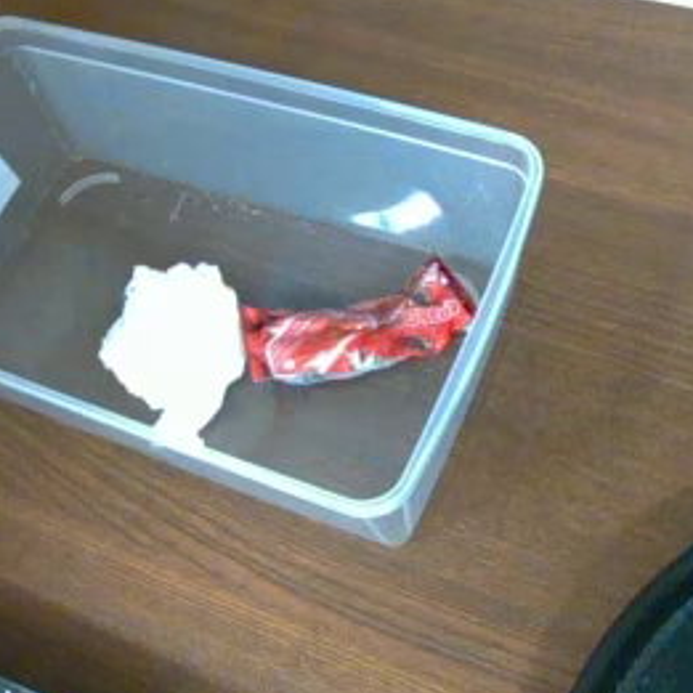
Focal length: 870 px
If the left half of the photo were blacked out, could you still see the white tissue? no
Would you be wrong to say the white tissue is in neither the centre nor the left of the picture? yes
